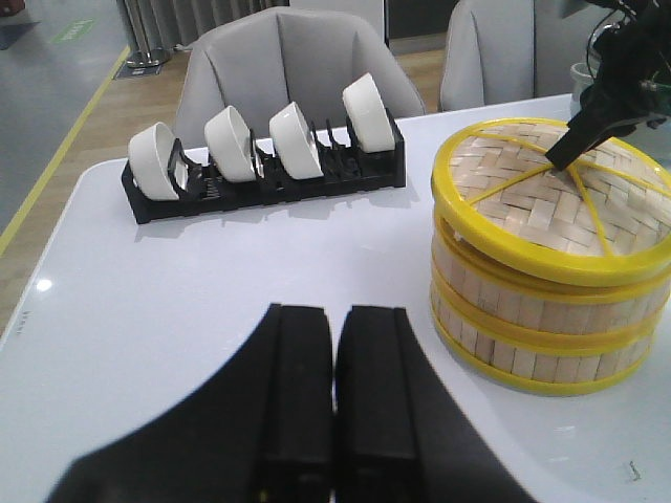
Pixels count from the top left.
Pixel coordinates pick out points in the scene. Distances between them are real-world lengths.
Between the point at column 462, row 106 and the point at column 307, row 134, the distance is 42.3 cm.
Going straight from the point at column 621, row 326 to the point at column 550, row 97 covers 65.8 cm.
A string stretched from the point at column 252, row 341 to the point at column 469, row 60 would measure 105.6 cm.
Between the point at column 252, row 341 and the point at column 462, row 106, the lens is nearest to the point at column 252, row 341.
